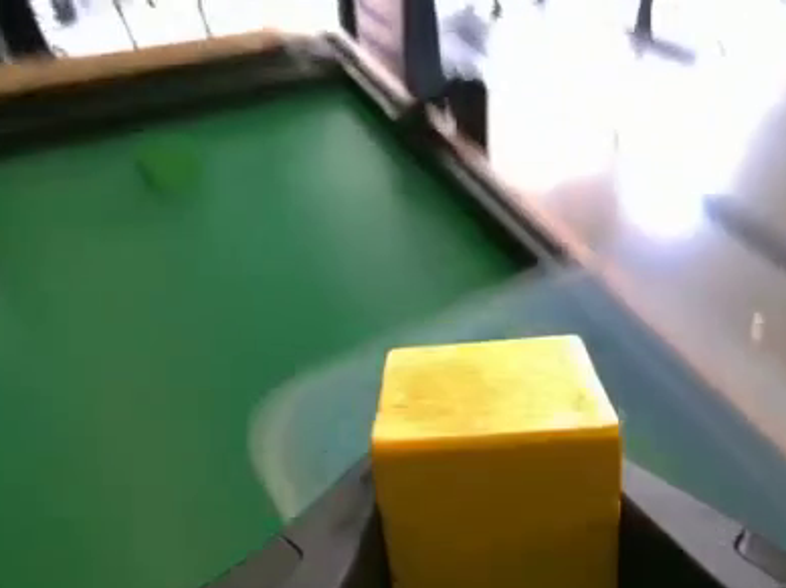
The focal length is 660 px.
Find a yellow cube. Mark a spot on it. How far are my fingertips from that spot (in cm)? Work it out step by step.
Where the fingertips would meet: pixel (501, 480), depth: about 10.9 cm
Yellow cube: pixel (500, 475), depth: about 8.2 cm
Ahead = object depth - fingertip depth = 8.2 - 10.9 = -2.7 cm
Right of the fingertips: about -0.3 cm
Down from the fingertips: about -0.5 cm
Straight-line distance = sqrt(ahead^2 + right^2 + down^2) = sqrt((-2.7)^2 + (-0.3)^2 + (-0.5)^2) = 2.8 cm
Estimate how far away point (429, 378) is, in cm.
9.6
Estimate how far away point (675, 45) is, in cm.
260.5
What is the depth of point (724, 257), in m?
1.673
